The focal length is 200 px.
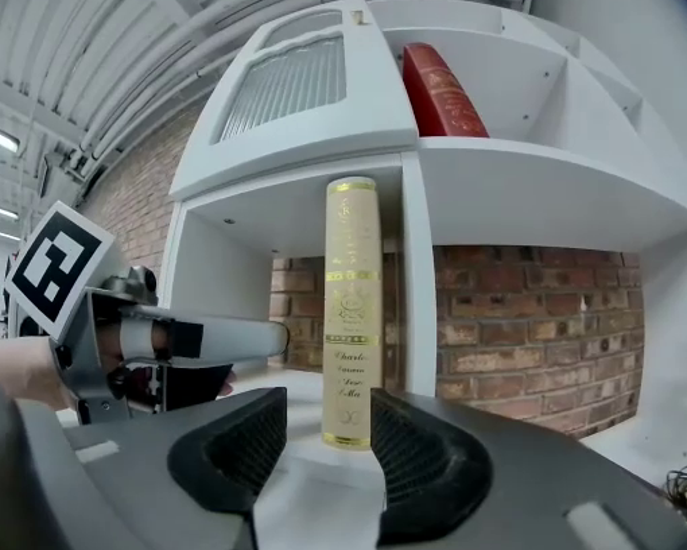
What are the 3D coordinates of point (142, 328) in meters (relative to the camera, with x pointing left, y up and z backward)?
(0.110, -0.028, -0.080)

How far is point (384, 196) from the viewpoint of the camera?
0.206 metres

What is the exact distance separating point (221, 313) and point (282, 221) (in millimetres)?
163

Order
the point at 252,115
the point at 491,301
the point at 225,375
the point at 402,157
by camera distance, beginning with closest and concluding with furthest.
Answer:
the point at 225,375 → the point at 402,157 → the point at 252,115 → the point at 491,301

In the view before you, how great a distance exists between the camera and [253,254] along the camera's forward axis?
0.357m

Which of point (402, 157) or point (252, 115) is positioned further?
point (252, 115)

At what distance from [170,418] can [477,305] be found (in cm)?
49.1

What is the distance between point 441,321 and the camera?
1.332 ft

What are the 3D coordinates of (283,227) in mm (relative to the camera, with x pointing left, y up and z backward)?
(85, 69, -279)

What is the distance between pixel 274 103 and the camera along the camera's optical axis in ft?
0.707

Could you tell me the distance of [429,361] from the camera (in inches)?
5.09

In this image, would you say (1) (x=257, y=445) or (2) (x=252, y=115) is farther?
(2) (x=252, y=115)

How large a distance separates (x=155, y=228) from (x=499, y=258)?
1.252 metres

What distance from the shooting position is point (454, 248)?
0.429 m

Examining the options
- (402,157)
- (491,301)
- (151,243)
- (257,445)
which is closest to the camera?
(257,445)

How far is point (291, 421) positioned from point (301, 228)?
9.57 inches

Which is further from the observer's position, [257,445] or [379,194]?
[379,194]

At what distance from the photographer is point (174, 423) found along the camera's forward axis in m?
0.038

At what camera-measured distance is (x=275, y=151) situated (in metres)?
0.175

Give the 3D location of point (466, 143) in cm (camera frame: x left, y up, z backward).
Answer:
(-11.3, 12.0, -15.5)

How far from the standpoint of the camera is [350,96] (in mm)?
173

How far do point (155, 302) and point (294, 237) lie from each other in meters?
0.220

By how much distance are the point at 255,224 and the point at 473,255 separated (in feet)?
1.442
